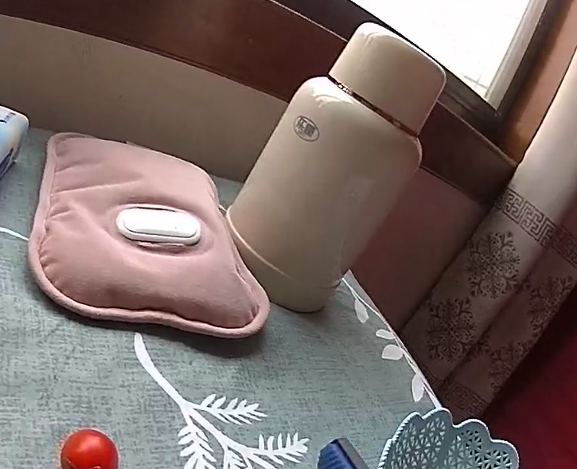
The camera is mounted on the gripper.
Along the camera's viewing axis, pixel (123, 300) is 290 millimeters out.
Along the camera's viewing axis, pixel (216, 214) is 390 millimeters out.
Along the camera's viewing axis, pixel (157, 274) is 309 millimeters out.
Along the camera's viewing axis, pixel (461, 150) is 864 millimeters out.
